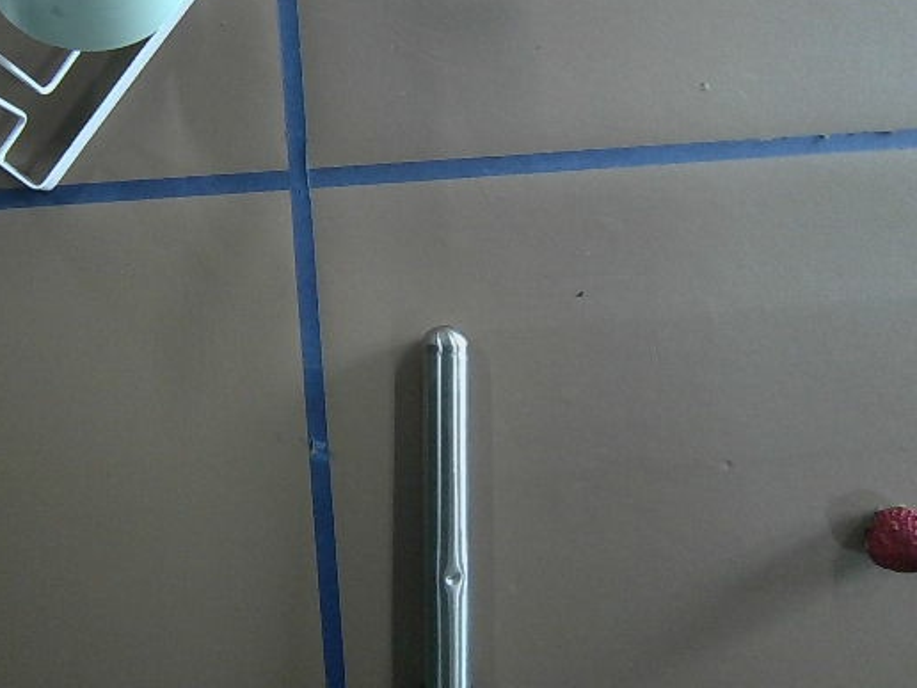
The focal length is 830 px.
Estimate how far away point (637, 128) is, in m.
0.412
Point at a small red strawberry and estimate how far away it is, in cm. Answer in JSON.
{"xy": [891, 537], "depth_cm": 40.0}
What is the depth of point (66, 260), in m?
0.401
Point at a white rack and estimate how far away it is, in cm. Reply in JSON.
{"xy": [15, 100], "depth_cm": 39.7}
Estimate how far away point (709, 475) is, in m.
0.416
